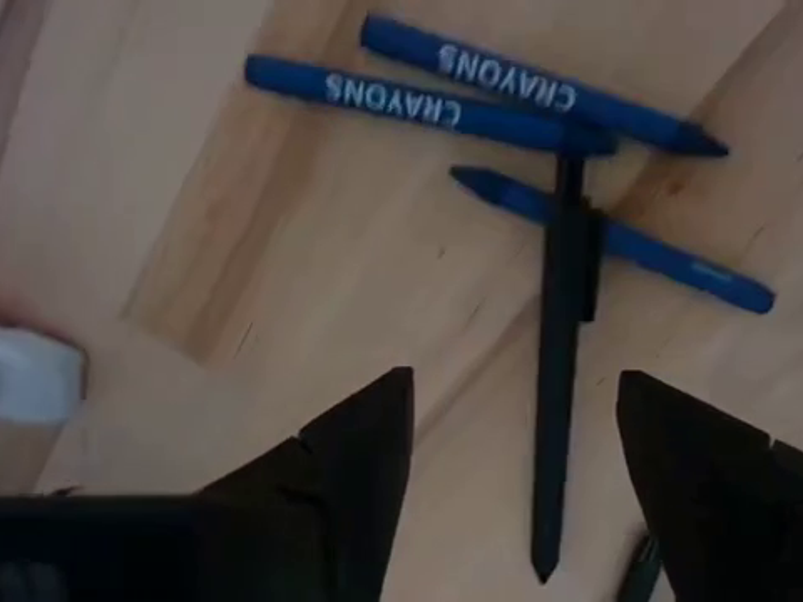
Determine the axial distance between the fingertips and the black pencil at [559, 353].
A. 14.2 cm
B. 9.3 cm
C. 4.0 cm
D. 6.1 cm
C. 4.0 cm
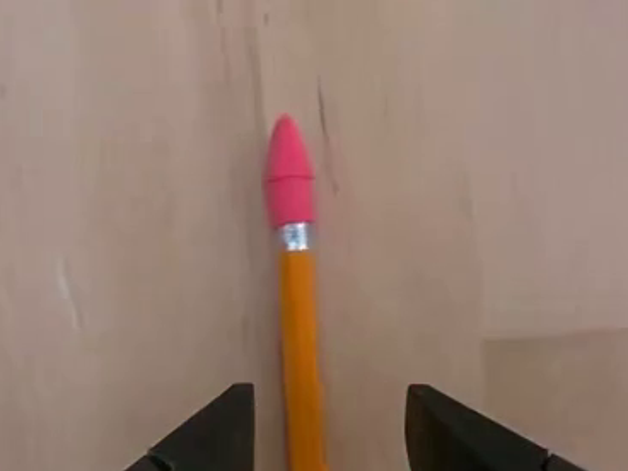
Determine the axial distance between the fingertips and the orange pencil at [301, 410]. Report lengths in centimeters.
0.7 cm
